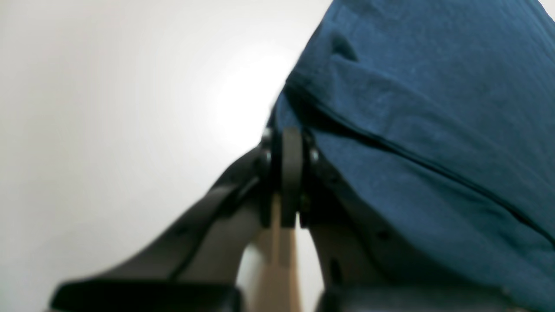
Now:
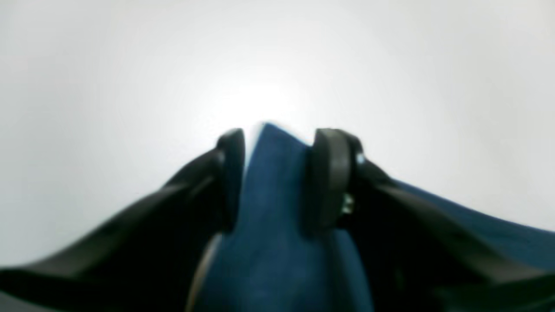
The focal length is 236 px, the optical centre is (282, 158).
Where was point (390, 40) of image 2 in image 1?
out of view
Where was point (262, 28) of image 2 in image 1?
out of view
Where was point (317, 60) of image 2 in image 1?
out of view
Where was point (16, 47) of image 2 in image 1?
out of view
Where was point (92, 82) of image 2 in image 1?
out of view
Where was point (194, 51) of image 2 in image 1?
out of view
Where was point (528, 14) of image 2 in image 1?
out of view
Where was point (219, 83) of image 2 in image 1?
out of view
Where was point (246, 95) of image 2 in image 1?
out of view
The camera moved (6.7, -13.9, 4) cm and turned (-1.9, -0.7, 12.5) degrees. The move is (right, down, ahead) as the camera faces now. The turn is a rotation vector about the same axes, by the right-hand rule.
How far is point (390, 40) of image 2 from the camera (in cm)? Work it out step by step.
In image 1: out of view, so can't triangulate
Estimated depth: about 16.4 cm
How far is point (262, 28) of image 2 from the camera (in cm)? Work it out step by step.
In image 1: out of view, so can't triangulate
Estimated depth: about 14.8 cm
